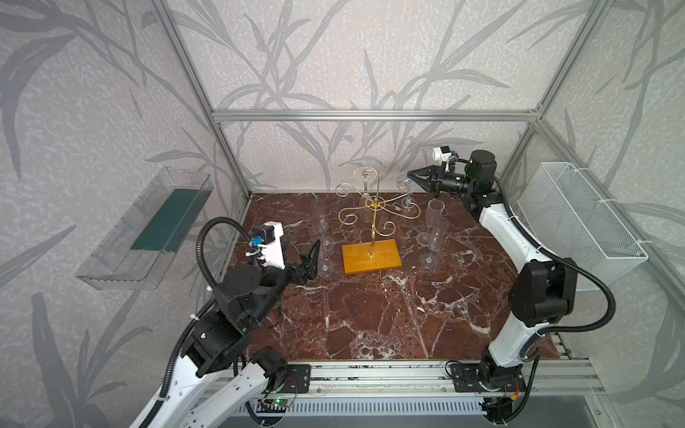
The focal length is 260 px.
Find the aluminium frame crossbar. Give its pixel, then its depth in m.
(513, 115), 0.960 m
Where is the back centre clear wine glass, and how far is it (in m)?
(365, 174), 0.812 m
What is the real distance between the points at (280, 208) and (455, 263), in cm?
77.7
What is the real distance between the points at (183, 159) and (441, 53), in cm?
89.5
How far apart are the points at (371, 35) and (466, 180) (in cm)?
52.3
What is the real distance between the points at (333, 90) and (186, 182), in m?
0.59
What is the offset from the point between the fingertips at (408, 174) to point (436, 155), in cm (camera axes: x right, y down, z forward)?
8.0, -5.4, -0.8
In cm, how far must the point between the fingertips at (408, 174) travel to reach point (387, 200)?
9.8
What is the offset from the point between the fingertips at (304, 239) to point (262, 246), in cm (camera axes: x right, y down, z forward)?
-5.2, 0.2, -12.5
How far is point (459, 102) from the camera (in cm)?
96.0
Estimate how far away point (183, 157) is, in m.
0.85
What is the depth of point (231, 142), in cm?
106.1
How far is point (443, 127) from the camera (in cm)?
104.0
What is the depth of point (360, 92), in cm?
92.9
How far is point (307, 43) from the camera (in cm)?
80.8
